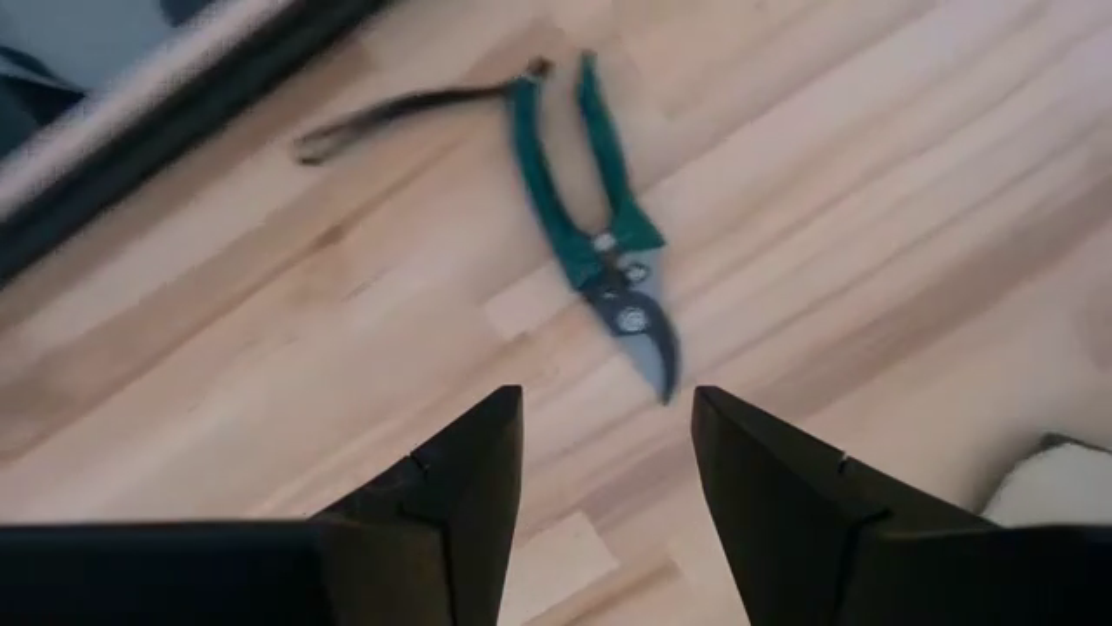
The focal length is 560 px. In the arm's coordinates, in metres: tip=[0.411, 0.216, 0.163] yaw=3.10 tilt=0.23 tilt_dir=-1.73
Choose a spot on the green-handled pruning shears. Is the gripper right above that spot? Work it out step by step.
Green-handled pruning shears: pixel (633, 320)
Spot straight below the gripper: (574, 315)
Gap right in the picture ≈ 0.028 m
Gap up in the picture ≈ -0.003 m
Picture right, in the arm's axes = (cos(yaw), sin(yaw)) = (cos(3.10), sin(3.10)) = (-0.999, 0.042)
Picture up, in the arm's axes = (-sin(yaw), cos(yaw)) = (-0.042, -0.999)
Move = gap right × picture right + gap up × picture up = 0.028 × (-0.999, 0.042) + (-0.003) × (-0.042, -0.999) = (-0.028, 0.004) m
New position = tip + move = (0.411, 0.216) + (-0.028, 0.004) = (0.383, 0.220) m
Length of the move = √((-0.028)² + 0.004²) = 0.028 m
Lined up (within 0.02 m)? 0.028 ≥ 0.02, so no
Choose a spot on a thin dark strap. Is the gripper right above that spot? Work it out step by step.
Thin dark strap: pixel (417, 101)
Spot straight below the gripper: (574, 315)
Gap right in the picture ≈ -0.070 m
Gap up in the picture ≈ 0.099 m
Picture right, in the arm's axes = (cos(yaw), sin(yaw)) = (cos(3.10), sin(3.10)) = (-0.999, 0.042)
Picture up, in the arm's axes = (-sin(yaw), cos(yaw)) = (-0.042, -0.999)
Move = gap right × picture right + gap up × picture up = -0.070 × (-0.999, 0.042) + 0.099 × (-0.042, -0.999) = (0.066, -0.102) m
New position = tip + move = (0.411, 0.216) + (0.066, -0.102) = (0.477, 0.114) m
Length of the move = √(0.066² + (-0.102)²) = 0.121 m
Lined up (within 0.02 m)? 0.121 ≥ 0.02, so no
